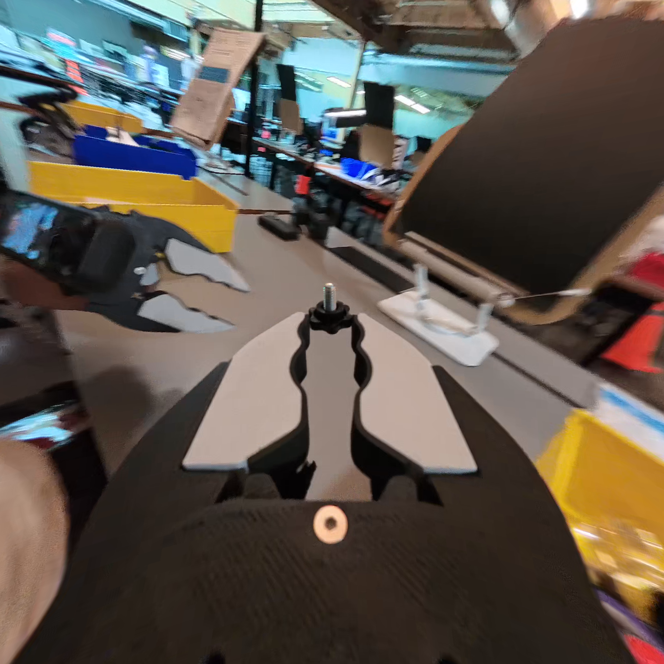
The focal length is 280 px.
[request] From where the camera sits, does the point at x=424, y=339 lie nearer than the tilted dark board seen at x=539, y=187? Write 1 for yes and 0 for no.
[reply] 0
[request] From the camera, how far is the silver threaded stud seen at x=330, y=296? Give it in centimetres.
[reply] roughly 13.3 cm
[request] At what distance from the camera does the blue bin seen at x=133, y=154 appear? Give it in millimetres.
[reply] roughly 738 mm
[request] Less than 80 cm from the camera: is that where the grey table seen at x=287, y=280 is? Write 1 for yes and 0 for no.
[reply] 1
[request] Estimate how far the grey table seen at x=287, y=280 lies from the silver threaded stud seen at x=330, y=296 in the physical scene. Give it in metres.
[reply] roughly 0.472 m
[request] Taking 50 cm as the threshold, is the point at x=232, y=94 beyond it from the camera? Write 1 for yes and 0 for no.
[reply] 1
